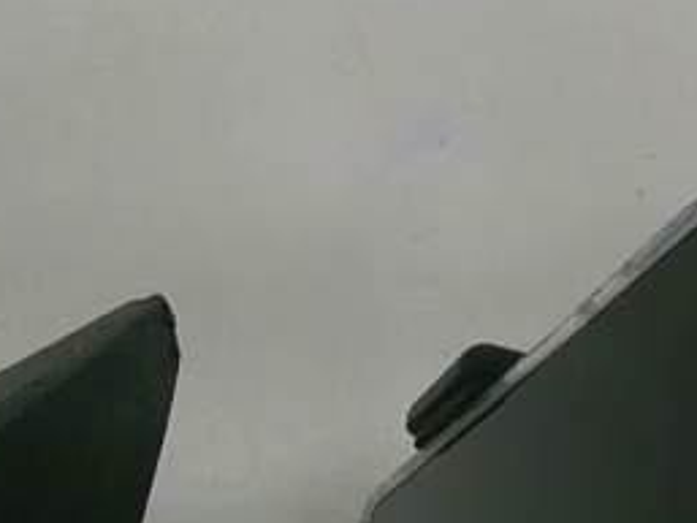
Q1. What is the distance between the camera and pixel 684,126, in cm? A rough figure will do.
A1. Approximately 41 cm

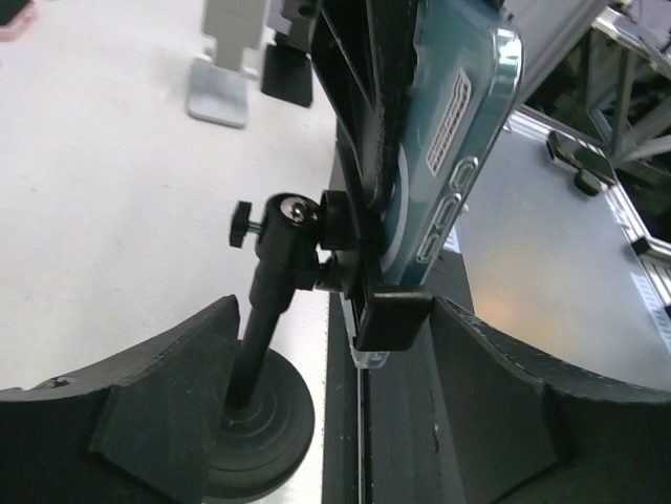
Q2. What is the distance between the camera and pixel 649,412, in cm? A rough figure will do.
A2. Approximately 5 cm

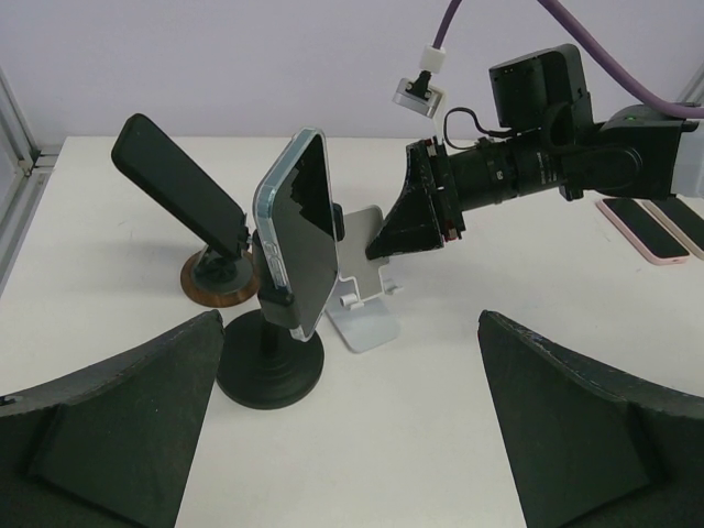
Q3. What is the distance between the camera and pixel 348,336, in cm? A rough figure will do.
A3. Approximately 47 cm

